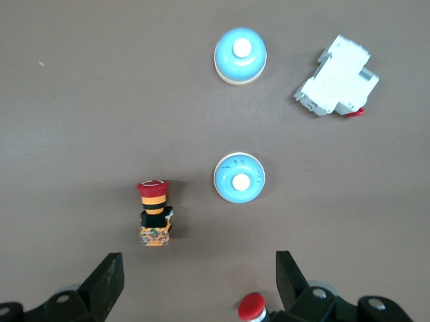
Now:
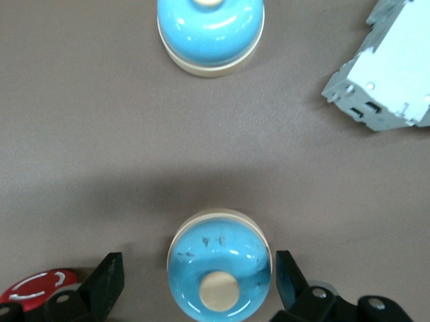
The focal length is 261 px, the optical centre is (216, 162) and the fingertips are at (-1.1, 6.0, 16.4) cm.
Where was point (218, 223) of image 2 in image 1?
[240, 155]
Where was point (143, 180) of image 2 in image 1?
[202, 136]
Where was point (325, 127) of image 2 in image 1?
[294, 113]
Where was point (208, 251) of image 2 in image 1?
[236, 165]
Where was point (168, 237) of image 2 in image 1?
[214, 164]
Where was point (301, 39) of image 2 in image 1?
[284, 68]
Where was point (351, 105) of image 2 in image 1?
[306, 103]
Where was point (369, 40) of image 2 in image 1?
[317, 71]
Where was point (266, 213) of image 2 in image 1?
[262, 155]
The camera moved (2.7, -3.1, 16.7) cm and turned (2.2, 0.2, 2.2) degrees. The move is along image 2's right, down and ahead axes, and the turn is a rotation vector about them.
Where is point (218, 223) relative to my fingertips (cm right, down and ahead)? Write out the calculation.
Same point in image 1: (240, 155)
Lens distortion: small
With the camera's turn undone = (240, 155) rotated by (-2.2, -0.2, -2.2) degrees = (239, 164)
Parallax in y = 164 - 223 = -59 px
Pixels from centre = 164 - 162 = 2 px
Depth = (focal length * move down - pixels from centre * move ahead) / parallax = (261 * (-3.1) - 2 * 16.7) / (-59) = (-809.1 - 33.4) / (-59) = -842.5 / (-59) = 14.3 cm
Right of the camera = (x - centre x) * depth / focal length = (218 - 216) * 14.3 / 261 = 0.1 cm
Down from the camera = (y - centre y) * depth / focal length = (223 - 162) * 14.3 / 261 = 3.3 cm
From the fingertips = (right, down, depth) - fingertips = (0.1, 3.3, 14.3) - (-1.1, 6.0, 16.4) = (1.2, -2.7, -2.1) cm
Would the fingertips close on that exact spot? no
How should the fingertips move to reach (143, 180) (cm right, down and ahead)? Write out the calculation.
Same point in image 1: (202, 136)
Lens distortion: small
With the camera's turn undone = (202, 136) rotated by (-2.2, -0.2, -2.2) degrees = (200, 147)
Parallax in x = 200 - 143 = 57 px
Pixels from centre = 200 - 216 = -16 px
Depth = (focal length * move right - pixels from centre * move ahead) / parallax = (261 * 2.7 - (-16) * 16.7) / 57 = (704.7 - (-267.2)) / 57 = 971.9 / 57 = 17.1 cm
Right of the camera = (x - centre x) * depth / focal length = (143 - 216) * 17.1 / 261 = -4.8 cm
Down from the camera = (y - centre y) * depth / focal length = (180 - 162) * 17.1 / 261 = 1.2 cm
From the fingertips = (right, down, depth) - fingertips = (-4.8, 1.2, 17.1) - (-1.1, 6.0, 16.4) = (-3.7, -4.8, 0.7) cm
Would the fingertips close on that exact spot? no
